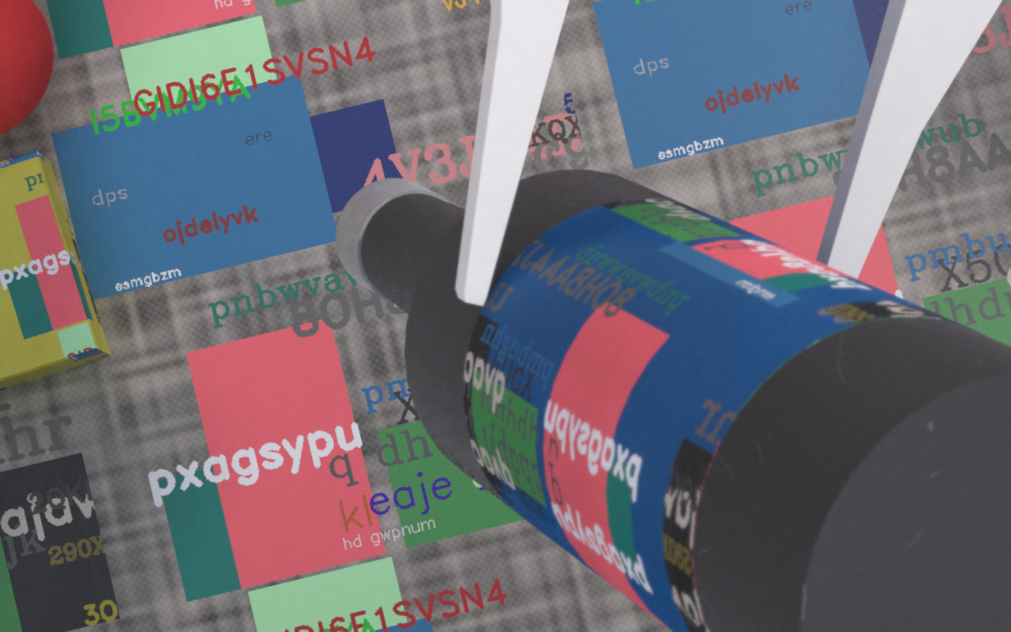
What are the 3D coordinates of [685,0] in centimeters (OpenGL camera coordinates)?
(6.1, 10.8, -97.2)

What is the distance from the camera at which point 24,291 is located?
0.934 m

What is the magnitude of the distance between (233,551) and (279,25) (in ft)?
0.588

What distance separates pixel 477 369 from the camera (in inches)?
23.04

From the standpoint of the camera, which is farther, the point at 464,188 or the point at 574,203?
the point at 464,188

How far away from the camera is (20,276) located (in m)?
0.935

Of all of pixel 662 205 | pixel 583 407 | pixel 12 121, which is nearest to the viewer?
pixel 583 407

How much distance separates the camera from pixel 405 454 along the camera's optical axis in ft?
3.148

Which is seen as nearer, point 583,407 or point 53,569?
point 583,407

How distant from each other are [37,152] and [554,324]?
0.416 metres

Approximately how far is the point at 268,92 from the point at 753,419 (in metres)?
0.507

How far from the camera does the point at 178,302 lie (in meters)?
0.963

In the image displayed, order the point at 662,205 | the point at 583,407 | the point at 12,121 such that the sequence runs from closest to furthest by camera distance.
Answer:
the point at 583,407
the point at 662,205
the point at 12,121

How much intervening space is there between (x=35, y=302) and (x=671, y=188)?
0.711ft

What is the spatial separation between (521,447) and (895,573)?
0.120 m

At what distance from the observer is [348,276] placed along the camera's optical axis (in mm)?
964

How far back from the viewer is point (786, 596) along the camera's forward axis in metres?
0.462

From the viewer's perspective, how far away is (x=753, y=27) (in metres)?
0.971

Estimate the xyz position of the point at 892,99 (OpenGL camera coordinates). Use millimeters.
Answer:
(83, 47, -613)

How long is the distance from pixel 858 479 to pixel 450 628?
1.675ft

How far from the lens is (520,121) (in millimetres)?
581

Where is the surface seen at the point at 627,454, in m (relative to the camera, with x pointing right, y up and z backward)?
(0.022, -0.025, -0.519)
